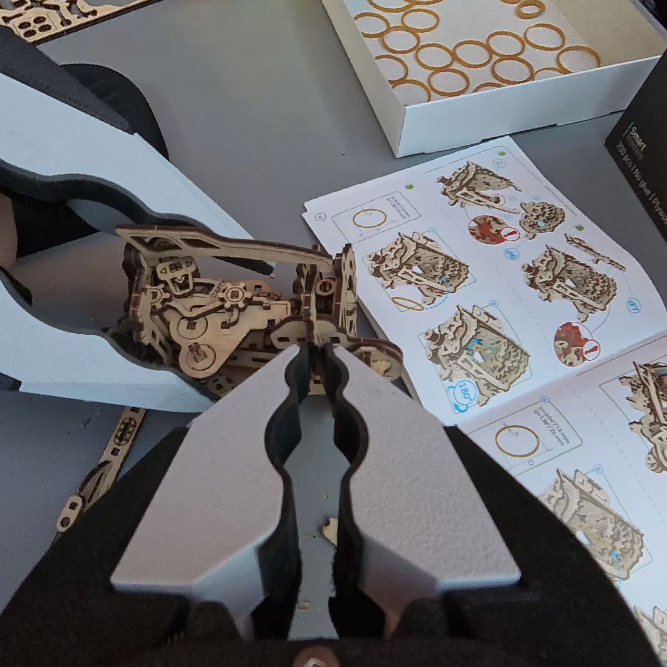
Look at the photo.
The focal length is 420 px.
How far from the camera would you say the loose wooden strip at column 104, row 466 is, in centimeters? From the viewpoint of this photo, the loose wooden strip at column 104, row 466 is 17.5 cm away.
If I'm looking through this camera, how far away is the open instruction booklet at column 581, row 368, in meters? The estimated depth of the open instruction booklet at column 581, row 368 from the camera is 0.209 m.
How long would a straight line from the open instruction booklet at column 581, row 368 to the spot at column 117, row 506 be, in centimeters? The vector from the open instruction booklet at column 581, row 368 to the spot at column 117, row 506 has a length of 21.1 cm.
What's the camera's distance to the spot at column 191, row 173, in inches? The spot at column 191, row 173 has a depth from the camera of 10.5 in.
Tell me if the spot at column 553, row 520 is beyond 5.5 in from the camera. no
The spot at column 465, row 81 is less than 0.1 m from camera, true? no
